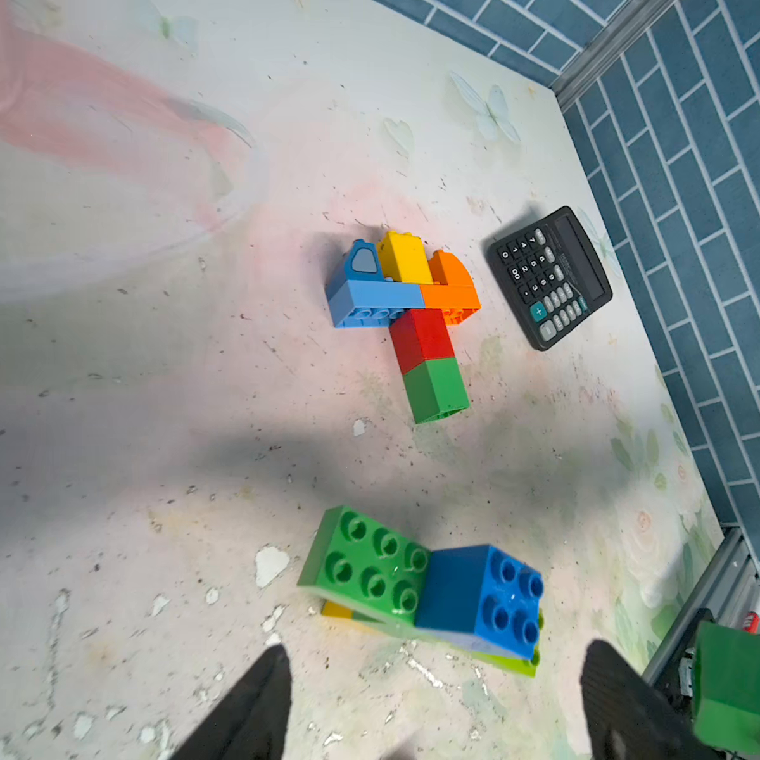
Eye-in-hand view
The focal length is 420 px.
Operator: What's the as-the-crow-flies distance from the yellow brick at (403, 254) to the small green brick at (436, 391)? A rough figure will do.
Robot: about 10 centimetres
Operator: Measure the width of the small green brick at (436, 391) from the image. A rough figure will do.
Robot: about 4 centimetres
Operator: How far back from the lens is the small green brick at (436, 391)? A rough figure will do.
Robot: about 31 centimetres
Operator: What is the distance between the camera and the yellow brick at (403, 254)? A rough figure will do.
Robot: about 32 centimetres
